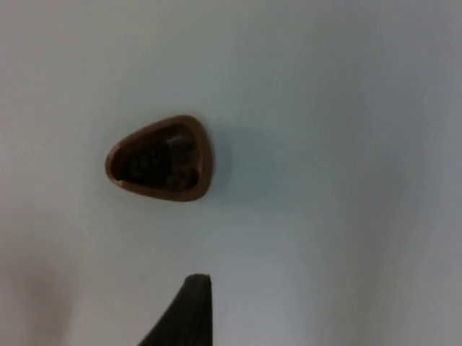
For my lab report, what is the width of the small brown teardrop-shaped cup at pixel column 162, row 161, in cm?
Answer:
Around 9.3 cm, I'd say.
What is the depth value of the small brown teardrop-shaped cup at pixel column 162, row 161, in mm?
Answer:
Roughly 382 mm from the viewpoint.
